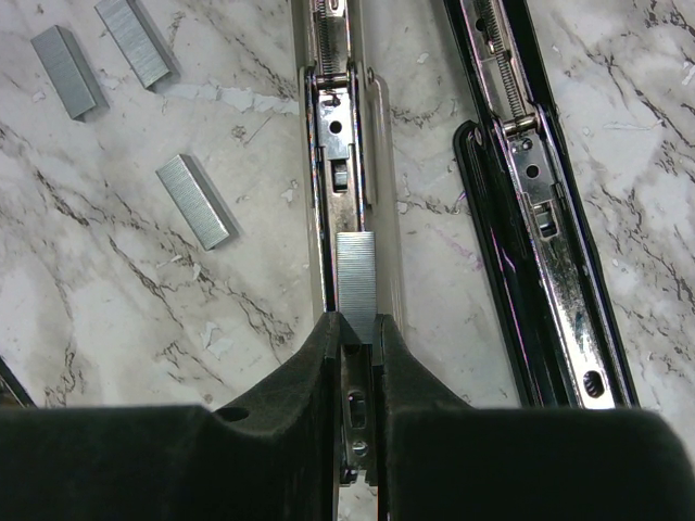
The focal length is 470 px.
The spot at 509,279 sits 0.158 m from the camera.
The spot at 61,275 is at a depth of 0.206 m.
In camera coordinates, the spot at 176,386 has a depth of 0.203 m.
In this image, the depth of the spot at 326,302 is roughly 0.166 m.
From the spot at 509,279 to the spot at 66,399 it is 0.194 m.
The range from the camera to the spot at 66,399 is 0.213 m.
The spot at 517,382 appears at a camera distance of 0.177 m.
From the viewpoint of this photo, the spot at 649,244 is 0.164 m away.
